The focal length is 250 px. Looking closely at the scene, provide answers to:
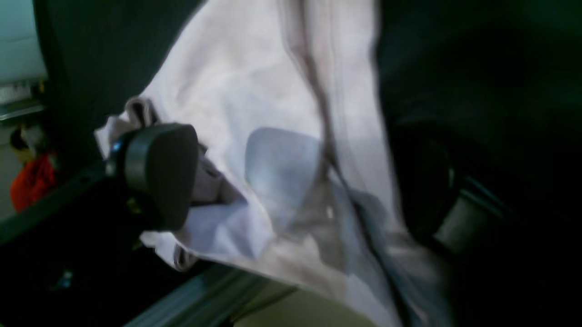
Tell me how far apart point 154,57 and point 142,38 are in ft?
0.074

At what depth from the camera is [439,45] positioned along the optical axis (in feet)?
0.222

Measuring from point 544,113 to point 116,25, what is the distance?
1.025 feet

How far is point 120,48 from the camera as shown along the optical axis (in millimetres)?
248

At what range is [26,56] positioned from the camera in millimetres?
520

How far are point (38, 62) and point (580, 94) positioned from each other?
2.626 ft

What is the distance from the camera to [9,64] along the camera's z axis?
0.517 meters

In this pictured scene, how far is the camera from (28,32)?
19.66 inches

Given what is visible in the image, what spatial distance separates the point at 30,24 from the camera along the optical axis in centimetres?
49.7

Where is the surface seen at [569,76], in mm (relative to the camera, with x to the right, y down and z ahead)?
(74, -23, 65)

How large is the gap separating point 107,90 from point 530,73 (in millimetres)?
389

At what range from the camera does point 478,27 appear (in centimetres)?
7.3

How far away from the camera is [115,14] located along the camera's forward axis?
230 millimetres

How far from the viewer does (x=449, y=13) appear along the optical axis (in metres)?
0.076

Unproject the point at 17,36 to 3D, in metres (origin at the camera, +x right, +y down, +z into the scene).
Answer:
(-0.567, -0.264, 0.503)

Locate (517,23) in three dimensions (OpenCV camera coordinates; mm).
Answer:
(62, -39, 68)
